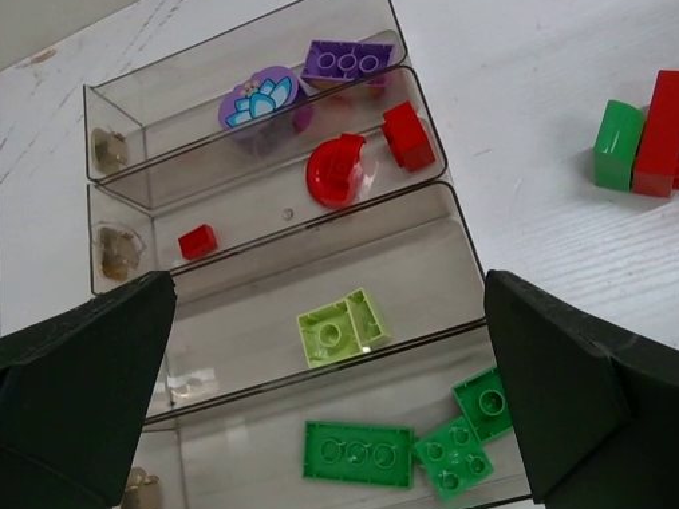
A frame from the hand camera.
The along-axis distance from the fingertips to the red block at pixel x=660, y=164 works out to 4.5 in.
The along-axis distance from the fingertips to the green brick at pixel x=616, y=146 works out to 4.8 in.
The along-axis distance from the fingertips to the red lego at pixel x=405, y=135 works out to 6.5 in.
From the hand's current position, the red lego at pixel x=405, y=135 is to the right.
